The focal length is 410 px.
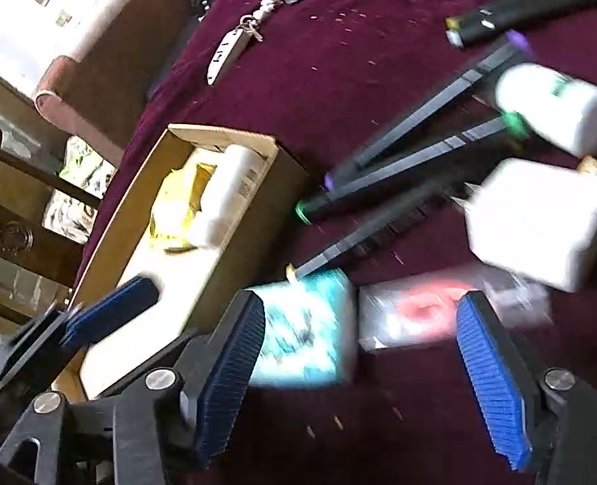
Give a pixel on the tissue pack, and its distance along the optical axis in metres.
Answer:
(306,333), 0.205 metres

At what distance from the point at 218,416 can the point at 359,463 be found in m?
0.121

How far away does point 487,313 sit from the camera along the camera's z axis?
10.0cm

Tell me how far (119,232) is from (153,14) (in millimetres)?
1405

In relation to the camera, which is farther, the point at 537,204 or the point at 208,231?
the point at 208,231

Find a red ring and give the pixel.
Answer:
(432,313)

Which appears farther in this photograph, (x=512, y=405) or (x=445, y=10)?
(x=445, y=10)

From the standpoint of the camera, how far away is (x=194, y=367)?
8.9 centimetres

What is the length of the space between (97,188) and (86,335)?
187.9 centimetres

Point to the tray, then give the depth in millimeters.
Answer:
[246,154], 287 millimeters

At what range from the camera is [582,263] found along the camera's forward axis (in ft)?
0.407

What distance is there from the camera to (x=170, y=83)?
1.846ft

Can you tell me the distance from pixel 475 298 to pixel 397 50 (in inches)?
9.30

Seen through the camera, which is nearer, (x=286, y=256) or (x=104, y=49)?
(x=286, y=256)

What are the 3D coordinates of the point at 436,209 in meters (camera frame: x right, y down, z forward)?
(0.071, -0.016, 0.203)

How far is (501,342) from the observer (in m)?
0.087

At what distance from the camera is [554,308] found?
0.477 ft

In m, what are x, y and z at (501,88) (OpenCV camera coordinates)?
(0.101, -0.076, 0.176)

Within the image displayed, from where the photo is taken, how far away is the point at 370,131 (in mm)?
260

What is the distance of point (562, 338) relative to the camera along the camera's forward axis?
0.138m
